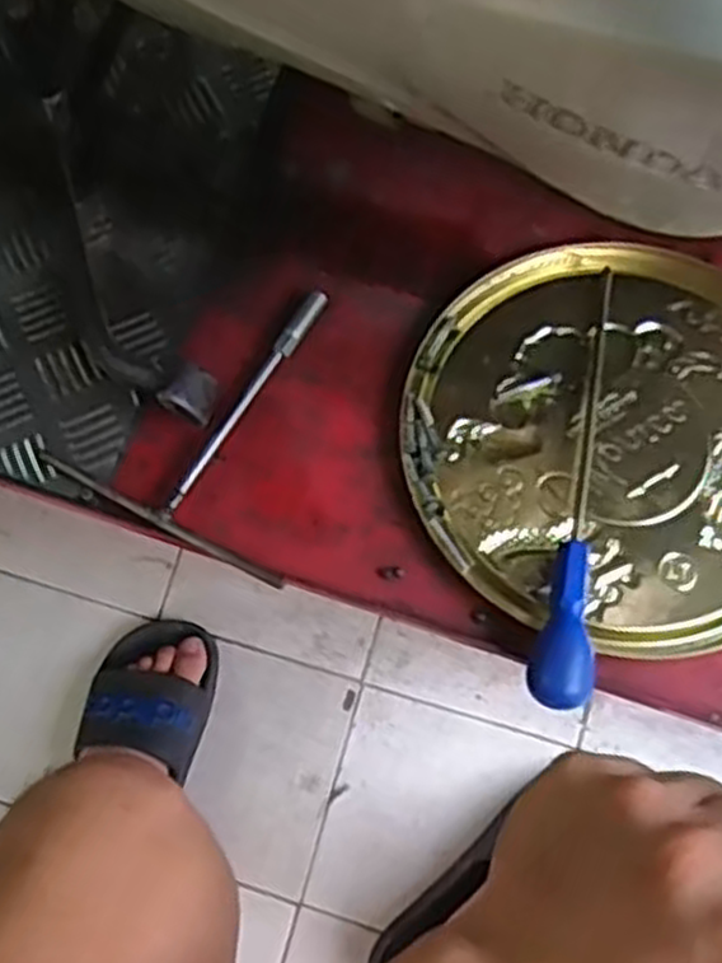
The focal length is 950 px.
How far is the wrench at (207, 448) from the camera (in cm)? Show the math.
Opposite edges: (286, 319), (284, 584)
Actual span parallel to the image plane ≈ 16.6 cm
Apparent span = √((286 − 284)² + (584 − 319)²) = 265 px
Depth = focal length × actual span / apparent span = 950 × 16.6 / 265 = 59.5 cm
